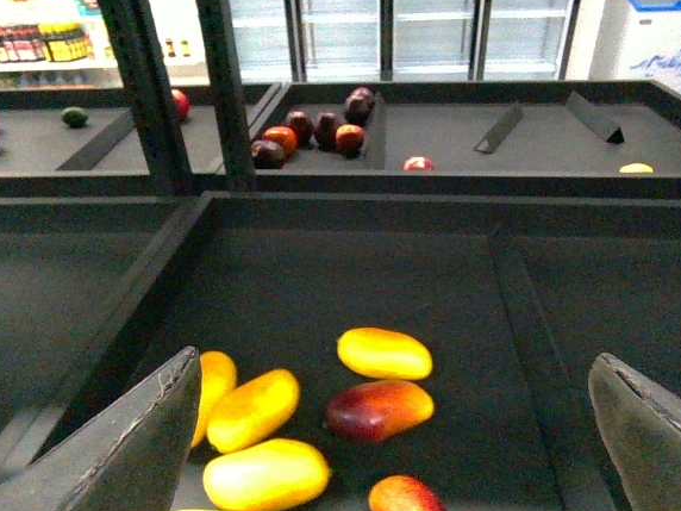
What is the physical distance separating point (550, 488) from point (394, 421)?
168mm

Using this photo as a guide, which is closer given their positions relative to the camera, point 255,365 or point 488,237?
point 255,365

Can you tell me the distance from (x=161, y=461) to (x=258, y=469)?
39.8cm

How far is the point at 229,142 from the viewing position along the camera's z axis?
88.7 centimetres

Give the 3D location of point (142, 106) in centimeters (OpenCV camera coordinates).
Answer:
(-34.5, -25.9, 83.6)

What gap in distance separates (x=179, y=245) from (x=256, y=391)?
0.351 metres

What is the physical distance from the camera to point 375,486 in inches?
17.29

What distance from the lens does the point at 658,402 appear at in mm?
80

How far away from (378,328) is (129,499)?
613mm

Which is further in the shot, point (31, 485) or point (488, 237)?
point (488, 237)

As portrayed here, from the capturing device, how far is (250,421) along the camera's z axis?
1.625 ft

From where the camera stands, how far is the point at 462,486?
0.471 metres

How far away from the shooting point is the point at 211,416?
0.504 m

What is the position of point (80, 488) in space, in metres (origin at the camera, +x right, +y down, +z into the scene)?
(-0.035, 0.031, 0.064)

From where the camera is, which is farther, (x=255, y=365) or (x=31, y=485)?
(x=255, y=365)

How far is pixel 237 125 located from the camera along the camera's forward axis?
2.833ft

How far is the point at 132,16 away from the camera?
750 mm
